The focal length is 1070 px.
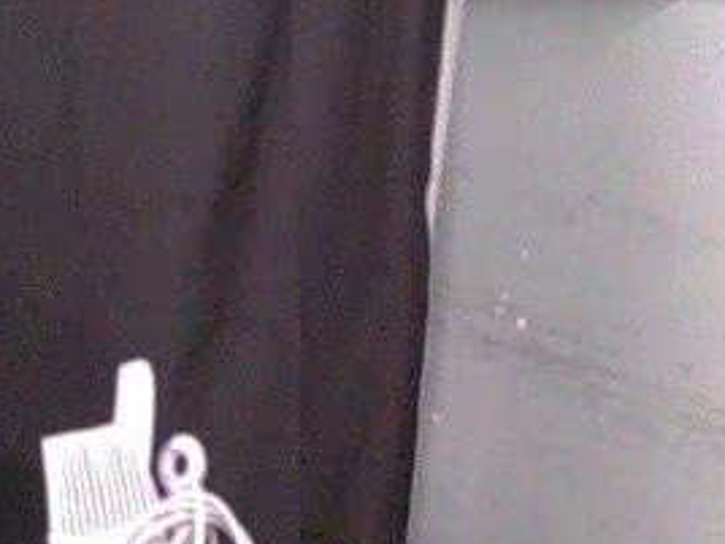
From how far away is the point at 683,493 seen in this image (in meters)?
0.808

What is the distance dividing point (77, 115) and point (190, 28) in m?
0.118

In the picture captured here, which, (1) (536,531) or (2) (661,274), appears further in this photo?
(1) (536,531)

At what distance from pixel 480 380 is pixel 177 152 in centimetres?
33.5

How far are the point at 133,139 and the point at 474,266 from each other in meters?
0.318

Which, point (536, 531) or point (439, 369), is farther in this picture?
point (439, 369)

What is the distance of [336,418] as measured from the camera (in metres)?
1.004

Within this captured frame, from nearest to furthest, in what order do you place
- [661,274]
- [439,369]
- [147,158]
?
[661,274] < [147,158] < [439,369]

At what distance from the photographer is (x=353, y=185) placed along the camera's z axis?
3.168ft

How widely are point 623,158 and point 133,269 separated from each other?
417mm

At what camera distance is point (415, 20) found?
94.5 centimetres

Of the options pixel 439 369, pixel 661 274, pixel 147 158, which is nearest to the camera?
pixel 661 274

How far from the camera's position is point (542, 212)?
905mm

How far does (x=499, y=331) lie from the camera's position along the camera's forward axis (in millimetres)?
947

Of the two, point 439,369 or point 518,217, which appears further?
point 439,369

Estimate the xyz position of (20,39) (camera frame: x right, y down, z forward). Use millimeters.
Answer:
(-264, -179, 828)

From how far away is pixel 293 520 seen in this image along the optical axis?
103.2 cm

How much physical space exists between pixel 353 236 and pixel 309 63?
0.158 m

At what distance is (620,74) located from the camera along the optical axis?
842mm

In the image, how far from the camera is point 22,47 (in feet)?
2.723

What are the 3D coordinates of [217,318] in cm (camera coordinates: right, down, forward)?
(-13.1, 4.2, 96.6)

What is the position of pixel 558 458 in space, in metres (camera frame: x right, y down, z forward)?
(0.166, 0.159, 0.900)

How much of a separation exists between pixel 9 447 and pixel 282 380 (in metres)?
0.254
